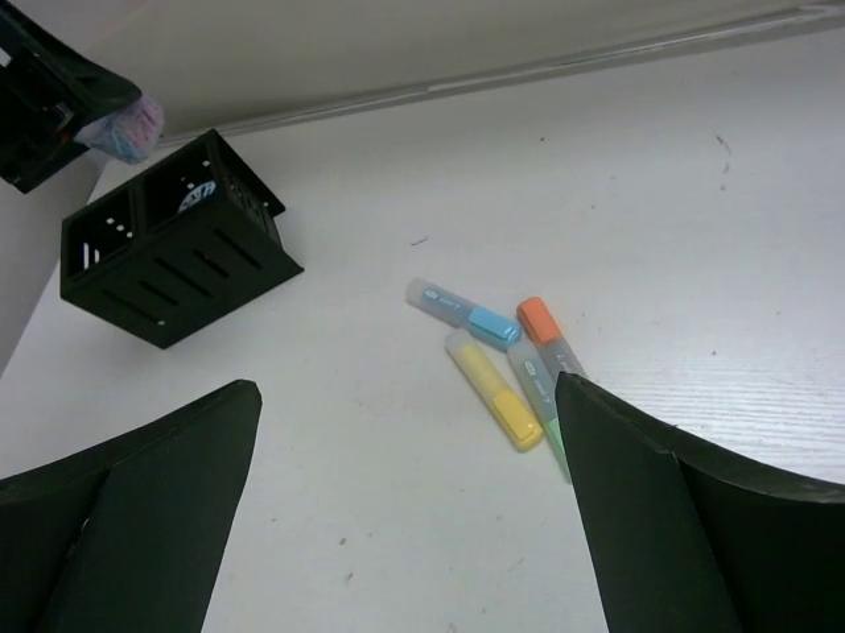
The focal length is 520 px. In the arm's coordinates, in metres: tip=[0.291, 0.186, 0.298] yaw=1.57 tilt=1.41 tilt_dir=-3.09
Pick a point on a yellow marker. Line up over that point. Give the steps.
Yellow marker: at (518, 421)
Where the gripper would land: (550, 529)
Error right in the picture ≈ -0.012 m
Error up in the picture ≈ 0.077 m
Picture right, in the arm's axes = (cos(yaw), sin(yaw)) = (cos(1.57), sin(1.57)) = (0.001, 1.000)
Picture up, in the arm's axes = (-sin(yaw), cos(yaw)) = (-1.000, 0.001)
Move = error right × picture right + error up × picture up = -0.012 × (0.001, 1.000) + 0.077 × (-1.000, 0.001) = (-0.077, -0.012) m
New position = tip + move = (0.291, 0.186) + (-0.077, -0.012) = (0.214, 0.174) m
Distance to move = √((-0.077)² + (-0.012)²) = 0.078 m
Lined up already (within 0.02 m)? 0.078 ≥ 0.02, so no
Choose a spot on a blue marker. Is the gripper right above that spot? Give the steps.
Blue marker: at (497, 330)
Where the gripper would land: (550, 529)
Error right in the picture ≈ -0.021 m
Error up in the picture ≈ 0.156 m
Picture right, in the arm's axes = (cos(yaw), sin(yaw)) = (cos(1.57), sin(1.57)) = (0.001, 1.000)
Picture up, in the arm's axes = (-sin(yaw), cos(yaw)) = (-1.000, 0.001)
Move = error right × picture right + error up × picture up = -0.021 × (0.001, 1.000) + 0.156 × (-1.000, 0.001) = (-0.156, -0.021) m
New position = tip + move = (0.291, 0.186) + (-0.156, -0.021) = (0.135, 0.165) m
Distance to move = √((-0.156)² + (-0.021)²) = 0.157 m
Lined up (within 0.02 m)? 0.157 ≥ 0.02, so no
